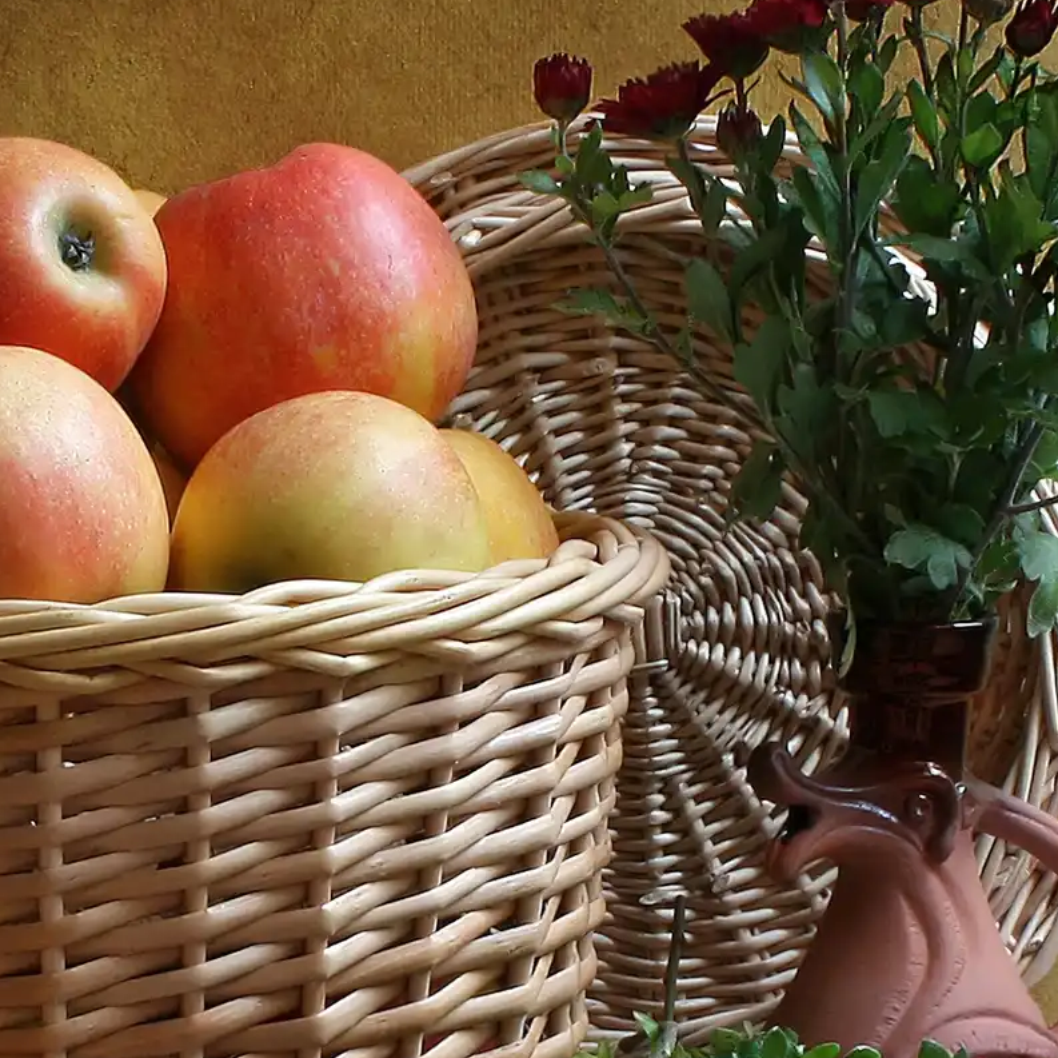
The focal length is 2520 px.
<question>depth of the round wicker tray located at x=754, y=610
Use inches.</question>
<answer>27.1 in</answer>
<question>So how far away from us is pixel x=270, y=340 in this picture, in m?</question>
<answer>0.577 m</answer>
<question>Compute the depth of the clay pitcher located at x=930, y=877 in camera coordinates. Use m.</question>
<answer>0.577 m</answer>
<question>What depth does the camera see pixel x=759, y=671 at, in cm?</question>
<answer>68.8 cm</answer>
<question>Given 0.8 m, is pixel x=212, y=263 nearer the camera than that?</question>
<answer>Yes</answer>
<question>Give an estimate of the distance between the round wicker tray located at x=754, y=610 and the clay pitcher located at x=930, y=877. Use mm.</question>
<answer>128 mm</answer>
